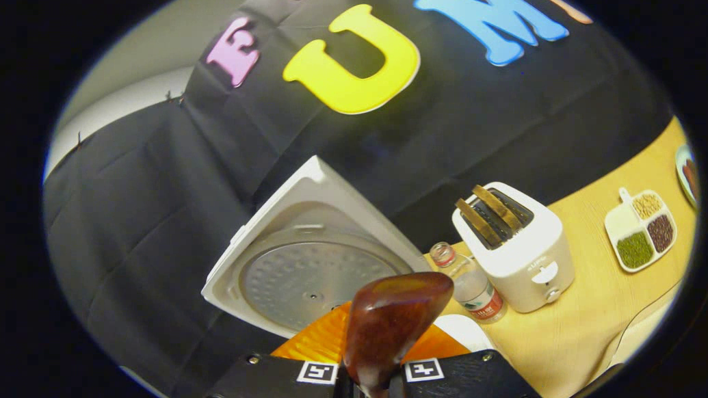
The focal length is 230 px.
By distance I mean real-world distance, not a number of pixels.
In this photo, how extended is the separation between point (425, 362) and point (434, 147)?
0.505 metres

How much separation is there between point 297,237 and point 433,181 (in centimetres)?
44.6

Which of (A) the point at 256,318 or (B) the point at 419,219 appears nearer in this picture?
(A) the point at 256,318

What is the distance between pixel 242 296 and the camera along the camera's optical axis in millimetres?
200

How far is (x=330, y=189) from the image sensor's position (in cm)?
15.1

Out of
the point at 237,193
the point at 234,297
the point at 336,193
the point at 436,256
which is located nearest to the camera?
the point at 336,193

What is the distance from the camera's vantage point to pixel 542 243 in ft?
0.581

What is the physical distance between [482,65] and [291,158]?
0.599 meters

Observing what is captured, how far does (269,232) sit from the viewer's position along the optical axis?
174mm

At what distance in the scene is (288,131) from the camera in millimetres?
613

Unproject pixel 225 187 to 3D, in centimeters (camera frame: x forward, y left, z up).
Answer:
(74.0, 49.1, 5.8)

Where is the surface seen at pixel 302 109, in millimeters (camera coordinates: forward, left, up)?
(561, 146, 284)

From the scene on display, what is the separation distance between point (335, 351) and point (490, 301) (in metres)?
0.276

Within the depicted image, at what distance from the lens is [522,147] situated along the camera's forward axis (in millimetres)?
389

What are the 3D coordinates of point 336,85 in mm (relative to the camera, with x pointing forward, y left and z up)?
(477, 48, 317)

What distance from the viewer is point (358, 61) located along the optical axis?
42.7 cm

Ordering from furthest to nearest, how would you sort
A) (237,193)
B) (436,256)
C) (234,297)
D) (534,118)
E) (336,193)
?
(237,193)
(534,118)
(436,256)
(234,297)
(336,193)

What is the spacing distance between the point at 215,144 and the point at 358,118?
58.2cm

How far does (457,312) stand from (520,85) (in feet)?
1.855

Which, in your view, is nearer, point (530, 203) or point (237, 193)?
point (530, 203)

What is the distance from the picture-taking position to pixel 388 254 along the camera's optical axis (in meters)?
0.178

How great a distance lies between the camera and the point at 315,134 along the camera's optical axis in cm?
58.5

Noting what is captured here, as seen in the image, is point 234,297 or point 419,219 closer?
point 234,297
